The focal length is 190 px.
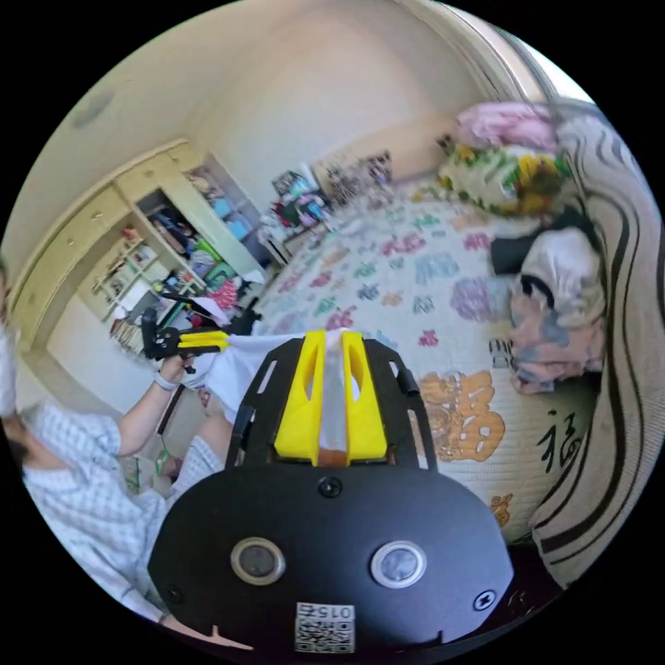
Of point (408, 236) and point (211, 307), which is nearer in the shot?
point (408, 236)

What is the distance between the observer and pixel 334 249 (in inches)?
39.04

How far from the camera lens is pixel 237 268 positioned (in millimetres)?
2308

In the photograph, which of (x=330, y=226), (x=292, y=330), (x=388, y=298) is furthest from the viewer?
(x=330, y=226)

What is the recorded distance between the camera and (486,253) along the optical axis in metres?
0.419

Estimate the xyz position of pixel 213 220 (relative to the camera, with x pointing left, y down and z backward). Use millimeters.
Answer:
(1524, -1490, -1978)

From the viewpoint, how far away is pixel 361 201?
122.6 cm

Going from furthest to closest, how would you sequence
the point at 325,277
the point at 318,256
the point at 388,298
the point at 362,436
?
the point at 318,256
the point at 325,277
the point at 388,298
the point at 362,436

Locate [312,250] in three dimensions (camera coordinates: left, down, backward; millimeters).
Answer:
(119, -561, -1198)

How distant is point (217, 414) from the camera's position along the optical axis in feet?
1.899

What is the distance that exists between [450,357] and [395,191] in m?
1.379

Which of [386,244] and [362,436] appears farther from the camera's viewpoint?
[386,244]

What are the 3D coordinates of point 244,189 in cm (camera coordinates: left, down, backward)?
(113.5, -191.5, -196.6)

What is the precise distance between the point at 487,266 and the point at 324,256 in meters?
0.784

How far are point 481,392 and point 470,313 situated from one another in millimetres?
176

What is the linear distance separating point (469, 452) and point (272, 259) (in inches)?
122.14

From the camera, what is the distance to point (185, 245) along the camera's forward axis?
1834 mm

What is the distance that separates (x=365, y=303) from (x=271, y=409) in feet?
1.672

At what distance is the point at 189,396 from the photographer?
2153mm

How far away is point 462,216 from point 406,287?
490 millimetres

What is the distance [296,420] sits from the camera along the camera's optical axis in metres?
0.068

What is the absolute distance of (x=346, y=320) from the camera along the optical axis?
545 mm
